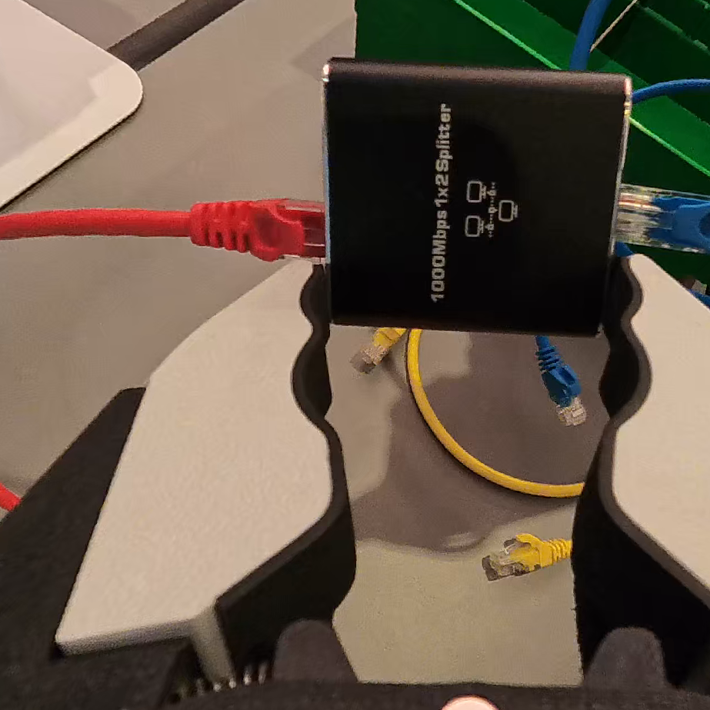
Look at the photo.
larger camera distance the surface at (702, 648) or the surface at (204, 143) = The surface at (204, 143).
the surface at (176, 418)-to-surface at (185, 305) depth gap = 24.8 centimeters.
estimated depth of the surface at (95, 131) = 37.3 centimeters.
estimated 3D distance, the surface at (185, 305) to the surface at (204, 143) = 11.0 centimeters.
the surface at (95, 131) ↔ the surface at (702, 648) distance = 39.1 centimeters.
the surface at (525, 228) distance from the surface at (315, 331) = 4.6 centimeters.
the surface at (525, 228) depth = 11.6 centimeters.
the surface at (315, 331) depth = 10.5 centimeters.
